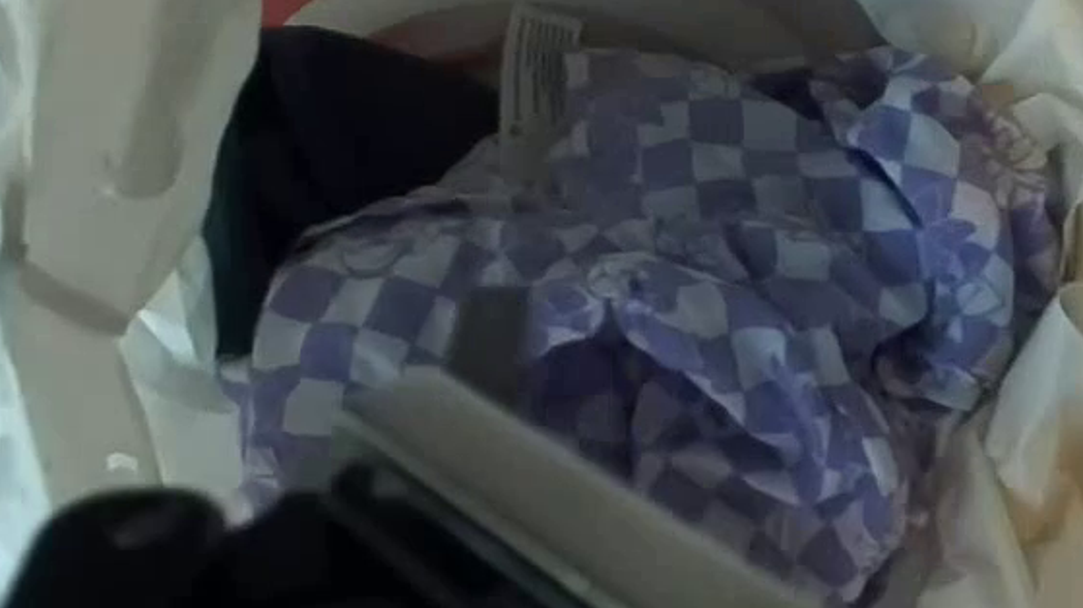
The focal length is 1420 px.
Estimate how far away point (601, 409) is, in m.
0.356
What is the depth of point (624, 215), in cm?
37.8
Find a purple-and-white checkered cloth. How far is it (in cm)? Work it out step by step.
Pixel: (773, 241)
Edges: (318, 230), (1011, 355)
Size in pixels = sqrt((1011 - 318)**2 + (355 - 230)**2) = 704 px
Real size ~ 19.0 cm
Distance from the camera = focal length * real size / size in pixels = 1420 * 19.0 / 704 = 38.3 cm
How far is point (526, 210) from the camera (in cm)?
37.9
